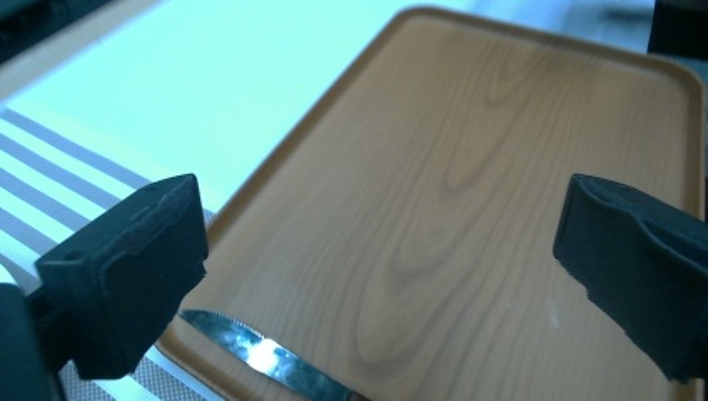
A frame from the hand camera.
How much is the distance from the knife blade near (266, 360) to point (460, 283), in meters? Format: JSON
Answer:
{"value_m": 0.116}
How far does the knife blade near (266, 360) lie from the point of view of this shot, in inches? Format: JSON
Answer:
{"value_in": 7.5}
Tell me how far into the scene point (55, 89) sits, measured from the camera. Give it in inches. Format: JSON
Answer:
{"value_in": 13.3}
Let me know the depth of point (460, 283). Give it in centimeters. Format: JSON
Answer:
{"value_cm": 21.2}
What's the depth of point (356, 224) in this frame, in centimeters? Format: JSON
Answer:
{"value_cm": 23.7}
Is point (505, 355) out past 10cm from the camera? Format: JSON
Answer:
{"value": true}
